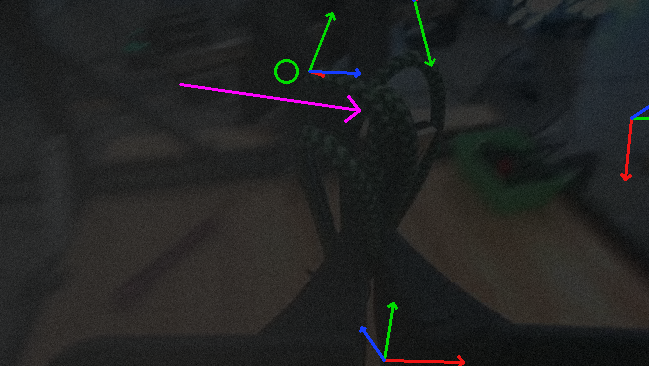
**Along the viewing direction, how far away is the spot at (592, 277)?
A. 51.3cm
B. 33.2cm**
A. 51.3cm

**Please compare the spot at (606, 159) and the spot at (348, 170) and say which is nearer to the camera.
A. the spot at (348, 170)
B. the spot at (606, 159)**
A. the spot at (348, 170)

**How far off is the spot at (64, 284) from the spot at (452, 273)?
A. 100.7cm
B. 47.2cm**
B. 47.2cm

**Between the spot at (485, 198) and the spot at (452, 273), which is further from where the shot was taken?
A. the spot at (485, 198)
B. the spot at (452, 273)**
A. the spot at (485, 198)

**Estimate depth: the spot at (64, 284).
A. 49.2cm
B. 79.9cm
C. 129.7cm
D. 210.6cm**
A. 49.2cm

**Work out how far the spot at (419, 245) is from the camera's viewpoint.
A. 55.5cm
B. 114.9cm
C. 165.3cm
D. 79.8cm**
A. 55.5cm

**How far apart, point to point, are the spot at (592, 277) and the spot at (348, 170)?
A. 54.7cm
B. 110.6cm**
A. 54.7cm

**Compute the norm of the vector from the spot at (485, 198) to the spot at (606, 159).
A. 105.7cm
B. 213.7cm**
B. 213.7cm

